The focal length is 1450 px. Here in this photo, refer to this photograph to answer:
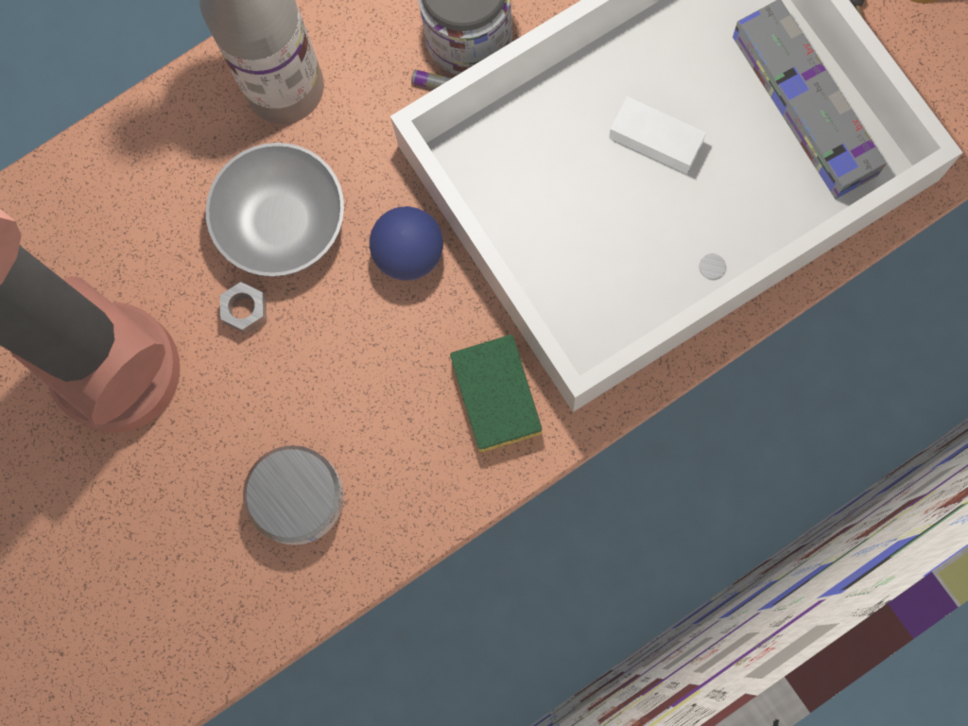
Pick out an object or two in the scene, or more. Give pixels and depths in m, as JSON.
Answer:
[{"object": "block", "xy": [657, 134], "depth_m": 1.323}, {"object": "ball", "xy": [406, 243], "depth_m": 1.272}]

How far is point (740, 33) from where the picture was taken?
1338 millimetres

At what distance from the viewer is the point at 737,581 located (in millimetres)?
1983

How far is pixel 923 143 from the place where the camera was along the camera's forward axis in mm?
1288

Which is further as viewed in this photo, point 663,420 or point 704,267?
point 663,420

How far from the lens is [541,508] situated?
2086mm

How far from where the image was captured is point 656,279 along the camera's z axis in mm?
1322

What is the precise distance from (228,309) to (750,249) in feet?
1.56

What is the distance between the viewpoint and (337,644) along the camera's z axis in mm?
2058

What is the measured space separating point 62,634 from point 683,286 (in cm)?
63.4

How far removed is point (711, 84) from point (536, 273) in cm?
24.4

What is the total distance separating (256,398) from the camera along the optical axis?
1316mm

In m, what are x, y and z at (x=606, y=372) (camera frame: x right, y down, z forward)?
(0.104, 0.008, 1.233)

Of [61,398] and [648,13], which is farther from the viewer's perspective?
[648,13]

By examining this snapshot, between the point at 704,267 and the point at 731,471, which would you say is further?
the point at 731,471

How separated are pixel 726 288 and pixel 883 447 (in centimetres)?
93.6

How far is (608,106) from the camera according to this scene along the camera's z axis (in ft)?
4.45

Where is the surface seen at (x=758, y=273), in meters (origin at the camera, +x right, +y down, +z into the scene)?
(0.235, -0.077, 1.245)
